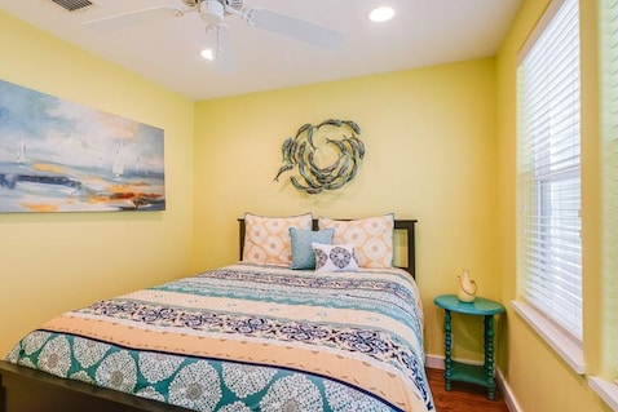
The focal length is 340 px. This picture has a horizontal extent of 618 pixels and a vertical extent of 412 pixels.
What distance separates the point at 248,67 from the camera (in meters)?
2.90

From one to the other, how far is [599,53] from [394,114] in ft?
6.07

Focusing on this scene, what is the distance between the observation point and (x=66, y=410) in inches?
48.1

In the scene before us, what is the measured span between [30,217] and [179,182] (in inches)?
59.2

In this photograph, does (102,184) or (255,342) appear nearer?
(255,342)

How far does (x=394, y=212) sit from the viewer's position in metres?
3.04

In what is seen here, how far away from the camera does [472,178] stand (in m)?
2.87

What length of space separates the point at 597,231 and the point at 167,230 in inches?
126

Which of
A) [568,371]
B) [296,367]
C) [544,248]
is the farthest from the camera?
[544,248]

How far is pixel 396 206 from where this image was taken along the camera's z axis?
304cm

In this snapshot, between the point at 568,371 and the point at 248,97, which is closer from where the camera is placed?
the point at 568,371

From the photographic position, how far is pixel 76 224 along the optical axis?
7.93ft

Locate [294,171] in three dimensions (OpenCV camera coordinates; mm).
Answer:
(-157, -335, 3320)

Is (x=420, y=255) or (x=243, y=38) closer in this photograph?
(x=243, y=38)

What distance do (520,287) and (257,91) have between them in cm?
278

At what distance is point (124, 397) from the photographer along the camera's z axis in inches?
45.8

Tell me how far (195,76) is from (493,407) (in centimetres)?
343

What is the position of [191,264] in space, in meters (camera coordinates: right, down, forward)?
(-1.30, 0.64, 3.70)

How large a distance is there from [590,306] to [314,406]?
105 cm

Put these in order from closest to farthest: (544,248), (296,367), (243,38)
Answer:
(296,367) < (544,248) < (243,38)

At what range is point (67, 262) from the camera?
2.35 metres

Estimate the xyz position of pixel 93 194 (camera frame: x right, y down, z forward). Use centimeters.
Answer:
(-165, -9, 252)

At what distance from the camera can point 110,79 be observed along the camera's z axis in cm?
272
